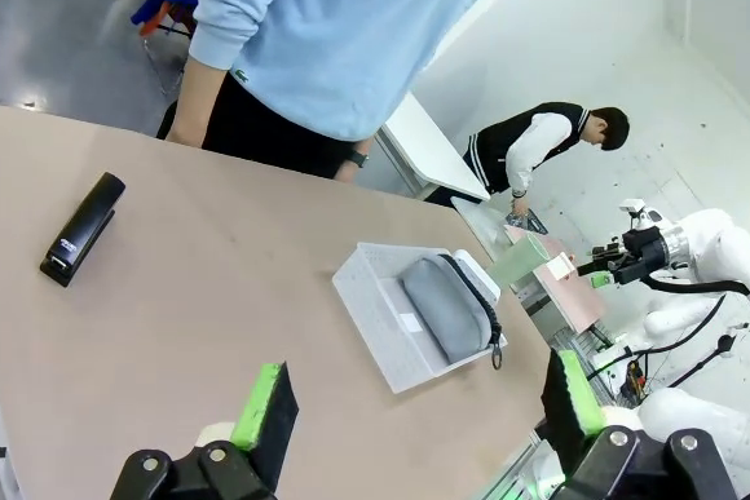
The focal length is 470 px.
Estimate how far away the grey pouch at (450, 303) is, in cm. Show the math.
Real size: about 18.7 cm
Edge pixels: (421, 258), (481, 350)
Size in the image = sqrt((481 - 421)^2 + (350 - 258)^2) = 110 px
Distance = focal length * real size / size in the image = 470 * 18.7 / 110 = 79.9 cm
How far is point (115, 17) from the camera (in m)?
2.22
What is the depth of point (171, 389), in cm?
37.8
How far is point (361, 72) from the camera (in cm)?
75.1
